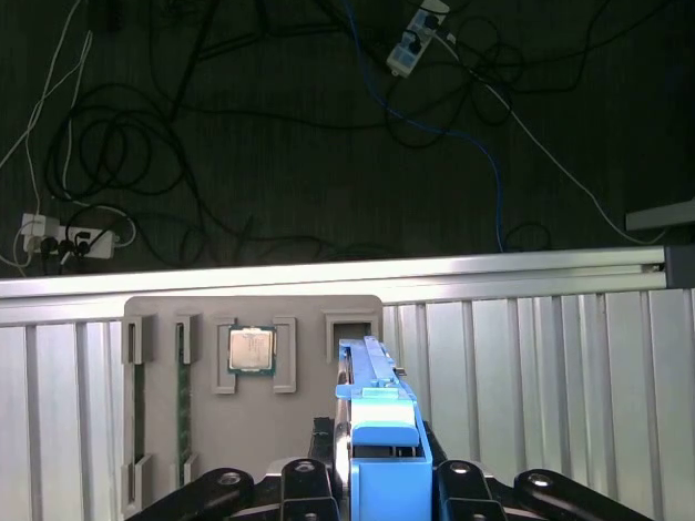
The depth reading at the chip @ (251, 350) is 34 cm.
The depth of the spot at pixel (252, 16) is 121 cm.
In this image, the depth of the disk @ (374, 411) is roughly 12 cm.
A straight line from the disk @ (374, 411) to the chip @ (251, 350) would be 24 cm long.
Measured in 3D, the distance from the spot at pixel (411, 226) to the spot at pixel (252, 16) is 73 cm.
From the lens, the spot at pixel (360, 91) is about 123 cm away.
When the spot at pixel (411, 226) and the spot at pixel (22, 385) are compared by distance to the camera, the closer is the spot at pixel (22, 385).
